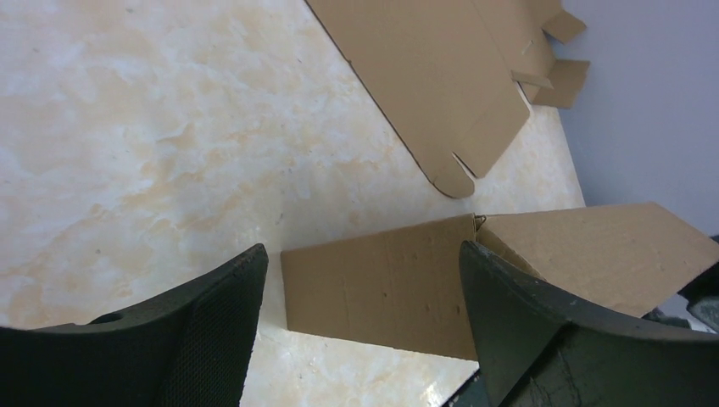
Check whether the box near (373, 287) sits less than 2.5 centimeters away from the jaw tips. (yes/no) no
